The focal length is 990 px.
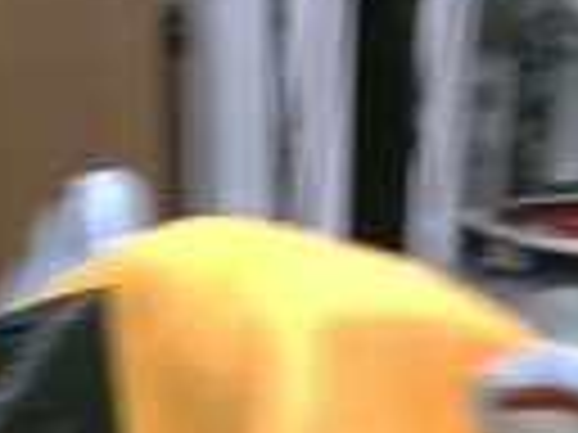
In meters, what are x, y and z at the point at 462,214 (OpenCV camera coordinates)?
(0.551, -0.005, 3.057)

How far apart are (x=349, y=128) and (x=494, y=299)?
1393 mm

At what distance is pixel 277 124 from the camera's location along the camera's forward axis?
134.2cm

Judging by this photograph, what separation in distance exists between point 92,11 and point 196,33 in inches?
7.55

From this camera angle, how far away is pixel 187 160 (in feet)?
6.432

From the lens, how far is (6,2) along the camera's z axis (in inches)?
68.67

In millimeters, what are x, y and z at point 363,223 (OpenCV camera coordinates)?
(117, 12, 1502)

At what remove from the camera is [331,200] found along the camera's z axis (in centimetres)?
151.9

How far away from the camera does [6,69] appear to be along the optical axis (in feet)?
5.804

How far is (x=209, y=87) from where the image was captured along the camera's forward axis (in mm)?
1861

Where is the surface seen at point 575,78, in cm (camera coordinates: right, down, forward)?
(90.3, -43.0, 304.1)

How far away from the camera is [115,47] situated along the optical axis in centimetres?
184.1

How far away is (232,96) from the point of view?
6.104ft

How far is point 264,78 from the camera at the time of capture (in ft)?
6.131
